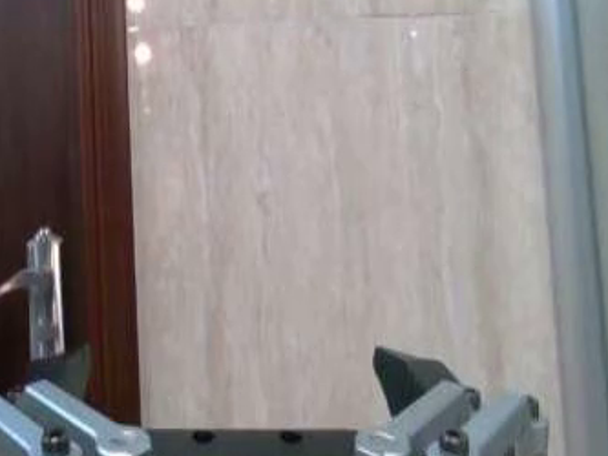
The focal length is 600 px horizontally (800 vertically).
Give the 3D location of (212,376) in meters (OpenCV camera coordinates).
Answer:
(-0.105, 0.125, 0.684)

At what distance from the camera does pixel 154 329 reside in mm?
669

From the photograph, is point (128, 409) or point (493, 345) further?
point (493, 345)

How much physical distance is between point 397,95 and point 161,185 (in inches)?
11.64

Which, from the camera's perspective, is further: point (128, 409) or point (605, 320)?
point (605, 320)

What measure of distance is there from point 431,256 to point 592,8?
0.28 meters

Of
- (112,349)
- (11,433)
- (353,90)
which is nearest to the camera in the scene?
(11,433)

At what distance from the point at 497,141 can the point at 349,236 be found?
20.6cm

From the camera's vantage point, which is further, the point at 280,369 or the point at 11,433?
the point at 280,369

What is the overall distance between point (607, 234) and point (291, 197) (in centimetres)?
35.4

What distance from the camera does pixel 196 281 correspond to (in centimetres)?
68.2

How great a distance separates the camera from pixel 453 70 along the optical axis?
0.76 metres

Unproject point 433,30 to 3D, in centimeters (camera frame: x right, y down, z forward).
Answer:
(15.7, -18.5, 75.9)

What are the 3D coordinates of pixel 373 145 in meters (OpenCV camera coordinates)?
(0.080, -0.077, 0.736)

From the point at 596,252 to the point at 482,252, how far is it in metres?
0.12

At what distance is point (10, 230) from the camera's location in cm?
71.8

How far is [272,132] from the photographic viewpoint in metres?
0.71

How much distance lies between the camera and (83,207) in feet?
2.10

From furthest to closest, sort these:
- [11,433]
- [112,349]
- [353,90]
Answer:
1. [353,90]
2. [112,349]
3. [11,433]

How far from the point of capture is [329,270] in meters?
0.72

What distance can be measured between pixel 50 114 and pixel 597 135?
66.2 cm

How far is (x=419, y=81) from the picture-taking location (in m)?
0.75

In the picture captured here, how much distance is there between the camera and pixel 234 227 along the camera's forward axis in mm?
694
